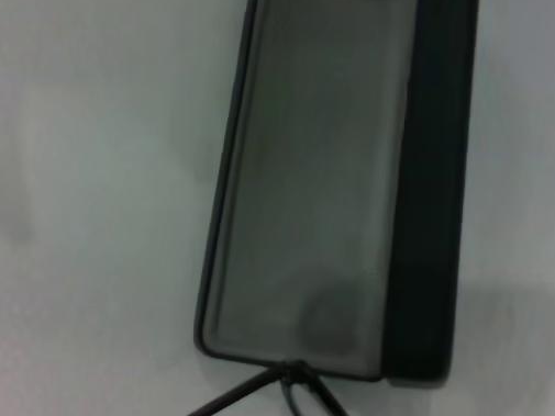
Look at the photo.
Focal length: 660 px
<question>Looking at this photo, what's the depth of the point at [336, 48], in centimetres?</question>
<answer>around 27.1 centimeters</answer>
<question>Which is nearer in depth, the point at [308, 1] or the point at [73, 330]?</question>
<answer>the point at [73, 330]</answer>
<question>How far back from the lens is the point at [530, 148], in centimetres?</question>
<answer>around 29.8 centimeters</answer>
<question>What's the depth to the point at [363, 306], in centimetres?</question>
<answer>around 25.2 centimeters</answer>
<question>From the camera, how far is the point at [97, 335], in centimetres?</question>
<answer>around 23.1 centimeters</answer>
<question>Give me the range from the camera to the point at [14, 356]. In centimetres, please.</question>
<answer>around 22.3 centimeters</answer>
